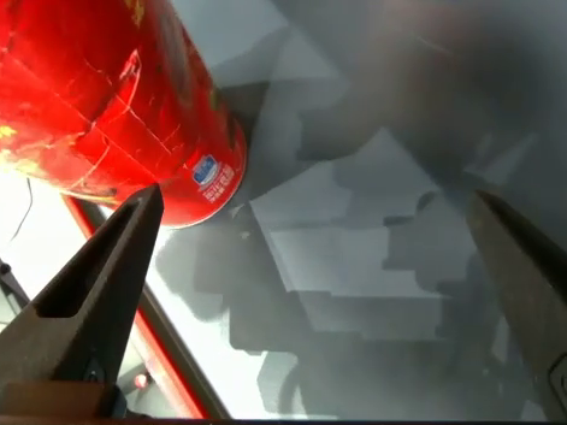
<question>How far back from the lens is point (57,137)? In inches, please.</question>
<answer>~3.4 inches</answer>
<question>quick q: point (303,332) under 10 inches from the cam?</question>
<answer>yes</answer>
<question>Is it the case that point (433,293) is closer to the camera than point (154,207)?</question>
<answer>no</answer>
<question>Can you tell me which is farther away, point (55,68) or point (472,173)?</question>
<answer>point (472,173)</answer>
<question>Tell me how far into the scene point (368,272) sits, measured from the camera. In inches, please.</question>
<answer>~7.0 inches</answer>
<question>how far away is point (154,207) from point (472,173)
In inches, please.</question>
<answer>~5.7 inches</answer>
